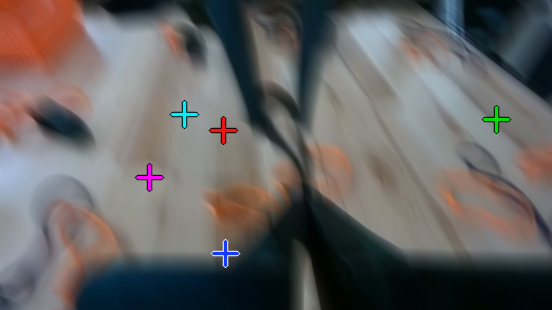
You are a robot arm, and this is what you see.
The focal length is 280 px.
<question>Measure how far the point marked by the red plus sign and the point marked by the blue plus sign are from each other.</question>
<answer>13.0 centimetres</answer>
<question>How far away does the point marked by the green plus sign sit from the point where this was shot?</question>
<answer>31.7 centimetres</answer>
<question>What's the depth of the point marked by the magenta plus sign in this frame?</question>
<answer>23.8 centimetres</answer>
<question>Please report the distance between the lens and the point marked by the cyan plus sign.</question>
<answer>29.8 centimetres</answer>
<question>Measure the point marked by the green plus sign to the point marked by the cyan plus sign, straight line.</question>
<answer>35.1 centimetres</answer>
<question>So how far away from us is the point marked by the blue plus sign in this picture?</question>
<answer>19.6 centimetres</answer>
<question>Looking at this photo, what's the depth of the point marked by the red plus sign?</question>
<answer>28.2 centimetres</answer>
